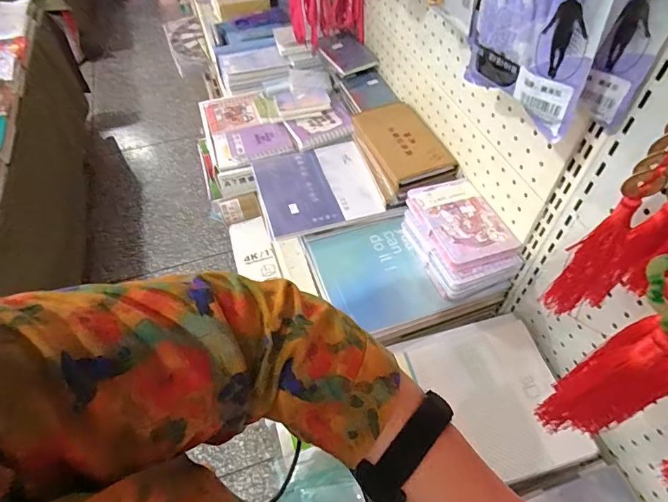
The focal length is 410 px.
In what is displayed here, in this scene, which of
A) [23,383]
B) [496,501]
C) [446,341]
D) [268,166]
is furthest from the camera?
[268,166]

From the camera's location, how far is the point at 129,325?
0.208m

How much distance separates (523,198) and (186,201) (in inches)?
61.83

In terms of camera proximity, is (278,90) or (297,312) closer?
(297,312)

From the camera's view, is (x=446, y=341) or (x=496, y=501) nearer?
(x=496, y=501)

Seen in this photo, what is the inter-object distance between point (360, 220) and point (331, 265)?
8.7cm

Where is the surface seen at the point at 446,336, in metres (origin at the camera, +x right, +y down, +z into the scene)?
(0.155, 0.117, 0.558)

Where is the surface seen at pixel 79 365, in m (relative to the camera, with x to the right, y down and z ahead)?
(-0.113, 0.051, 0.184)

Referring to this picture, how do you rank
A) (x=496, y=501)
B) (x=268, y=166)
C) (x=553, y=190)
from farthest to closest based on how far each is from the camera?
1. (x=268, y=166)
2. (x=553, y=190)
3. (x=496, y=501)

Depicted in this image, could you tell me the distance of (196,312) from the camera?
23.1 centimetres

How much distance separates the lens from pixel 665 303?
0.193 metres

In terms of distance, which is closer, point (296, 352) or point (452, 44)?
point (296, 352)

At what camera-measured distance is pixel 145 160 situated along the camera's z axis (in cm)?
197.8

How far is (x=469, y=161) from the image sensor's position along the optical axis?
0.603 meters

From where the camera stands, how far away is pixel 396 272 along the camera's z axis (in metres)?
0.613

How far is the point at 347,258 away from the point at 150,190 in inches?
58.21

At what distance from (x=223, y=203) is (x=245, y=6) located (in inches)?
18.65

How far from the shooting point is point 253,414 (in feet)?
0.854

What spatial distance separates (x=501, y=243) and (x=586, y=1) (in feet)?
1.022

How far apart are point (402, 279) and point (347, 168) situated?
0.753ft

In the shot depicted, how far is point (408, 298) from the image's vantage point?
58.3 cm

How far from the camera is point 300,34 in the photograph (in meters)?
0.839

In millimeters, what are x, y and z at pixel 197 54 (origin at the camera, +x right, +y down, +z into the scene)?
(-464, -669, 1428)
